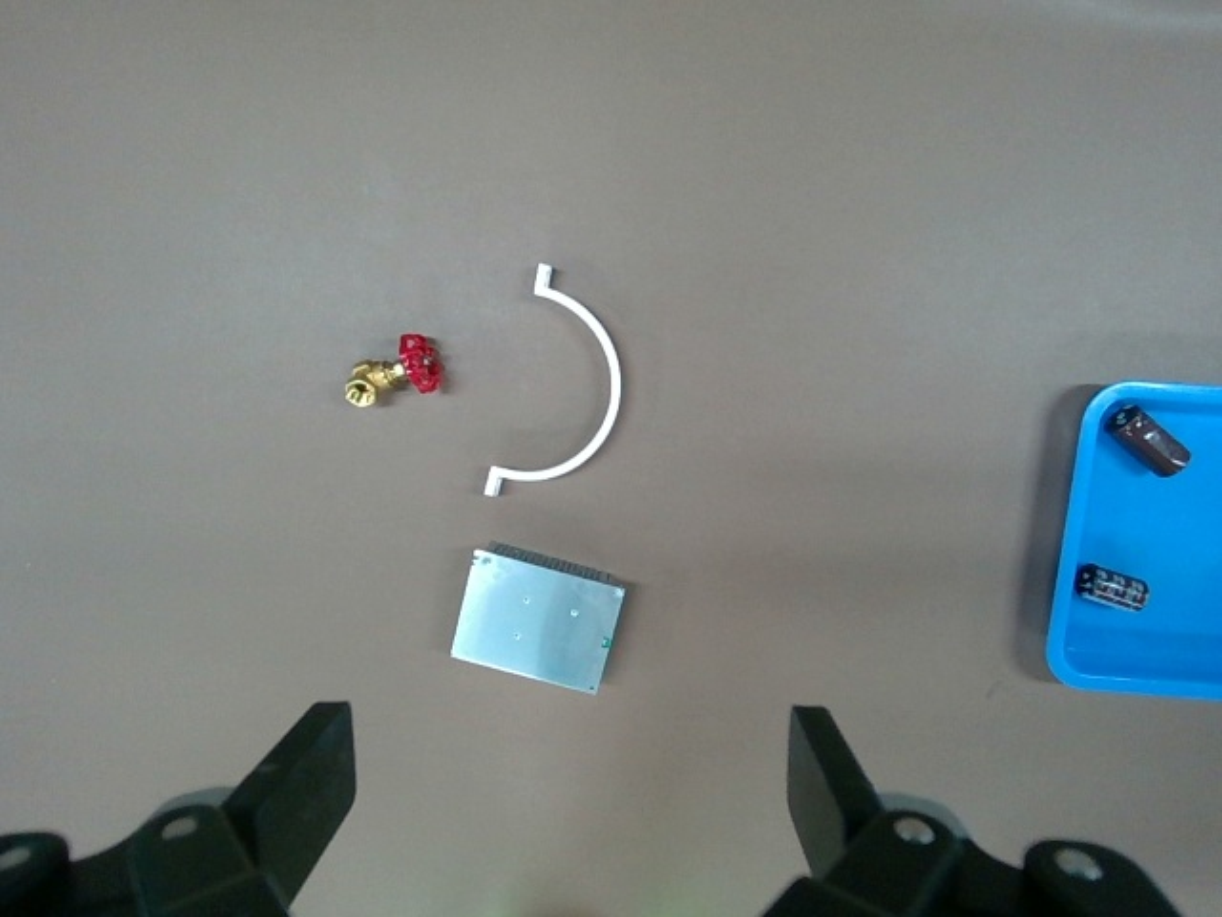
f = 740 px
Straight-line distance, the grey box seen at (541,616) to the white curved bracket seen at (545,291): 10.7 in.
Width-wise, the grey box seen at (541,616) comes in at 5.1 in.
